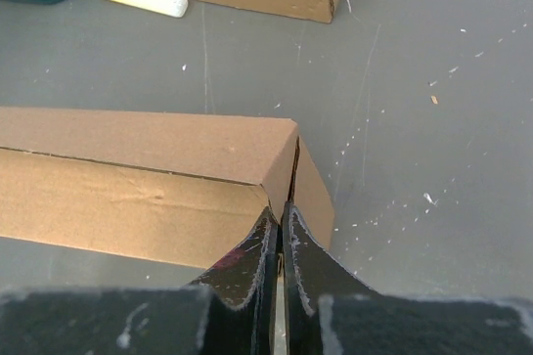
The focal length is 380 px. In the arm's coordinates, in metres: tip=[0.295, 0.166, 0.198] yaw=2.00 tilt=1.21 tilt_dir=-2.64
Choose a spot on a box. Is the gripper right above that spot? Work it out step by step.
Box: pixel (157, 187)
Where the gripper would land: (326, 255)
Offset right in the picture ~ -0.058 m
Offset up in the picture ~ 0.015 m
Picture right, in the arm's axes = (cos(yaw), sin(yaw)) = (cos(2.00), sin(2.00)) = (-0.416, 0.909)
Picture up, in the arm's axes = (-sin(yaw), cos(yaw)) = (-0.909, -0.416)
Move = offset right * picture right + offset up * picture up = -0.058 * (-0.416, 0.909) + 0.015 * (-0.909, -0.416) = (0.010, -0.059) m
Goal = tip + move = (0.295, 0.166) + (0.010, -0.059) = (0.305, 0.107) m
Distance to move = sqrt(0.010**2 + (-0.059)**2) = 0.060 m
Lined up (within 0.02 m)? 0.060 >= 0.02, so no
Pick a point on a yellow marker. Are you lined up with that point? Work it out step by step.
Yellow marker: pixel (161, 2)
Where the gripper would land: (326, 255)
Offset right in the picture ~ -0.170 m
Offset up in the picture ~ 0.268 m
Picture right, in the arm's axes = (cos(yaw), sin(yaw)) = (cos(2.00), sin(2.00)) = (-0.416, 0.909)
Picture up, in the arm's axes = (-sin(yaw), cos(yaw)) = (-0.909, -0.416)
Move = offset right * picture right + offset up * picture up = -0.170 * (-0.416, 0.909) + 0.268 * (-0.909, -0.416) = (-0.173, -0.266) m
Goal = tip + move = (0.295, 0.166) + (-0.173, -0.266) = (0.122, -0.100) m
Distance to move = sqrt((-0.173)**2 + (-0.266)**2) = 0.317 m
Lined up (within 0.02 m)? 0.317 >= 0.02, so no
